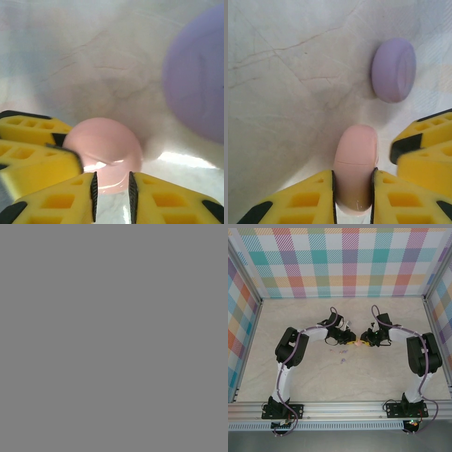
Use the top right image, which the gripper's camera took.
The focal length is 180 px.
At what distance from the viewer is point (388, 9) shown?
0.452ft

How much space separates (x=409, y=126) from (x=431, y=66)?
0.149 m

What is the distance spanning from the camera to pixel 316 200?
0.228 feet

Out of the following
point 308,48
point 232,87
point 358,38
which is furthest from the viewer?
point 358,38

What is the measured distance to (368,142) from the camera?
0.090m

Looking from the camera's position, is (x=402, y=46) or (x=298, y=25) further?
(x=402, y=46)

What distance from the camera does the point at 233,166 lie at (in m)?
0.075

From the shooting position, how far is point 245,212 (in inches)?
3.23

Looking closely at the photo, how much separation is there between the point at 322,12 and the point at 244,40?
0.141 feet

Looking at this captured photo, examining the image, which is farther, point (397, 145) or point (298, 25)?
point (397, 145)

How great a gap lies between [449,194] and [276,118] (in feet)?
0.291

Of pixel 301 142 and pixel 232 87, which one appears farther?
pixel 301 142

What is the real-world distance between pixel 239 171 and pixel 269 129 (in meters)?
0.020

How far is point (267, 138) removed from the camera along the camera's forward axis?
0.083 metres

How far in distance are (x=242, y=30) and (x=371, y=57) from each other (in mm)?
86

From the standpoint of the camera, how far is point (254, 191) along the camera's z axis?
0.083 meters

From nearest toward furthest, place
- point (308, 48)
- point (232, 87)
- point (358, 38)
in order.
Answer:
point (232, 87) < point (308, 48) < point (358, 38)

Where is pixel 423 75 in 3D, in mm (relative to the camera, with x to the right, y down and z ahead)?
(106, -46, 225)

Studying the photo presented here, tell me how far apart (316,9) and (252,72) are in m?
0.044

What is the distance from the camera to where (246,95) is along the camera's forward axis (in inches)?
2.90

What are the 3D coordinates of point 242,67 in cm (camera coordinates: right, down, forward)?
(-3.6, -1.7, 7.1)

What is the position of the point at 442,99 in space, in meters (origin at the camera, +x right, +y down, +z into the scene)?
(0.192, -0.023, 0.330)

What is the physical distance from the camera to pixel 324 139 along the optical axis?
4.37 inches
